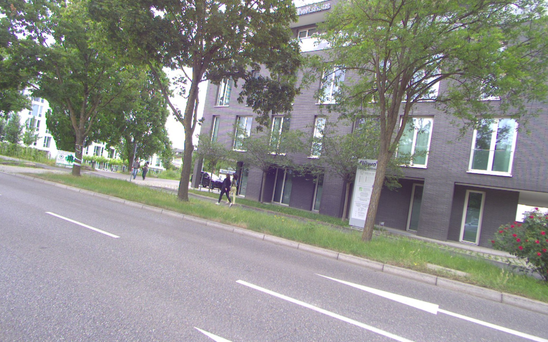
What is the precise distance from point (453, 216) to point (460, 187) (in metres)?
1.53

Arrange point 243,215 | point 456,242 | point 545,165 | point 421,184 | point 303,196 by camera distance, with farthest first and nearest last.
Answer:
point 303,196 > point 421,184 > point 456,242 > point 545,165 > point 243,215

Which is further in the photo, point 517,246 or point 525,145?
point 525,145

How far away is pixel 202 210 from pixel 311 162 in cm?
800

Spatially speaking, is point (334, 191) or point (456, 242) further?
point (334, 191)

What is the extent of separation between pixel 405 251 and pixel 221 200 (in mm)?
10635

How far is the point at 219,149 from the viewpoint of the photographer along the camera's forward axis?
2023cm

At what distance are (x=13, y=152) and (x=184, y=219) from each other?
118ft

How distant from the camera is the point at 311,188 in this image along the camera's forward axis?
21.3 m

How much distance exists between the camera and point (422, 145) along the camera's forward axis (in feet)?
54.6

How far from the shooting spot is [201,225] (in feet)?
29.2

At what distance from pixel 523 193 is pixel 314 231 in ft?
42.6

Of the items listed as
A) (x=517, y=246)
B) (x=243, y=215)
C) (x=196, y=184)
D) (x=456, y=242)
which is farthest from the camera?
(x=196, y=184)

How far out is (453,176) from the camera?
1524cm

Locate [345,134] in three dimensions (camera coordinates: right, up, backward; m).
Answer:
(4.38, 2.16, -18.85)

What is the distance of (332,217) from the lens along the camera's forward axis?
16669 mm

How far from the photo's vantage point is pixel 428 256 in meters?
7.76

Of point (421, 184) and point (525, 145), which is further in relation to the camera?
point (421, 184)

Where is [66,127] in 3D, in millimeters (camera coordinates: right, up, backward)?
(-19492, 3896, -28694)

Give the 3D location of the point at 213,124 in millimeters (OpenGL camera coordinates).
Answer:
(-5121, 3752, -26002)

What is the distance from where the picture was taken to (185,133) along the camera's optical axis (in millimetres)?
12289

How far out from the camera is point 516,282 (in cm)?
584

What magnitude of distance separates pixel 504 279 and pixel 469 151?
1063 cm
